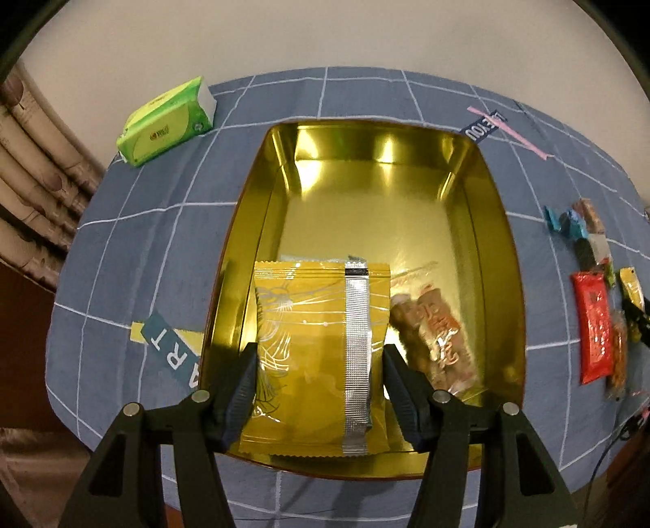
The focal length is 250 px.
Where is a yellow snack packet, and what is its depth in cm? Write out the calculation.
Pixel: (321, 314)
Edge pixels: (259, 358), (381, 359)
Apparent size = sqrt((381 - 259)^2 + (359 - 358)^2) = 122 px
Physical size: about 5.4 cm
Distance from the camera = focal length * physical size / apparent size = 250 * 5.4 / 122 = 11.1 cm
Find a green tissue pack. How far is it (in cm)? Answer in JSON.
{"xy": [181, 114], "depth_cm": 22.2}
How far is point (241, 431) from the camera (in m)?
0.076
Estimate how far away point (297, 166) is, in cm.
21.4
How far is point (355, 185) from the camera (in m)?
0.202
